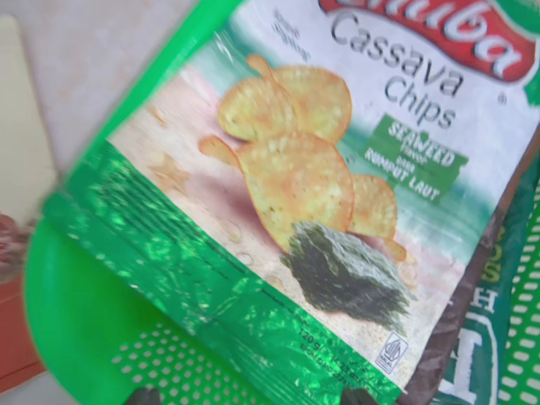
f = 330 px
> So how far is the spot at (408,51) from the spot at (200,140), in metres? Leave out the unit.
0.133
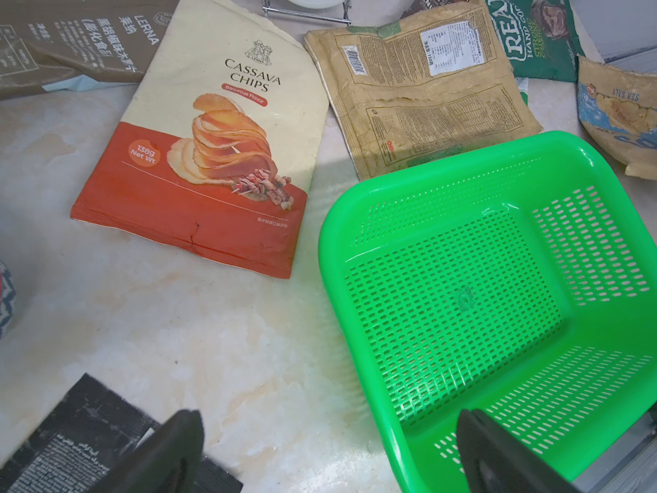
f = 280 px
> So how far is the spot at (645,111) from the spot at (639,45), in metres? Leave out the unit.
0.140
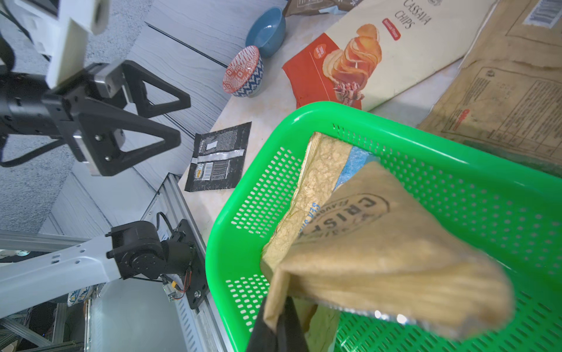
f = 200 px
> So how far is the spot at (208,58) from the spot at (255,313), in metres? Leave out the unit.
0.556
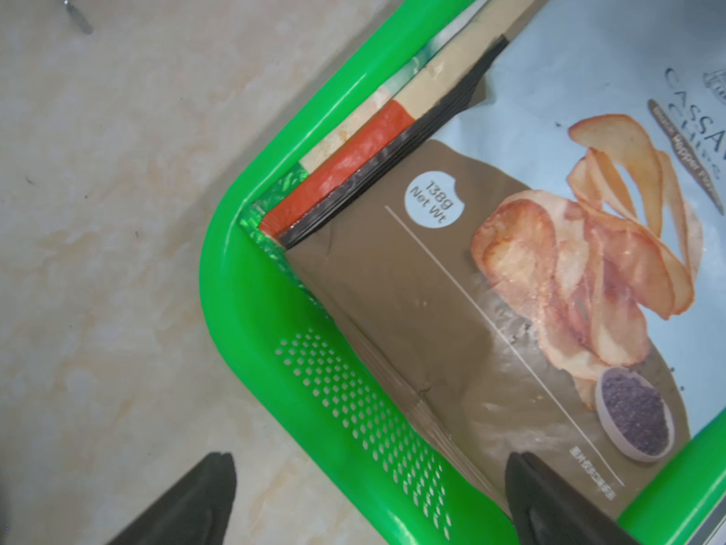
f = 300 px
> So how far is the spot at (515,37) from the spot at (14,230), in metres? Leave out the unit.
0.380
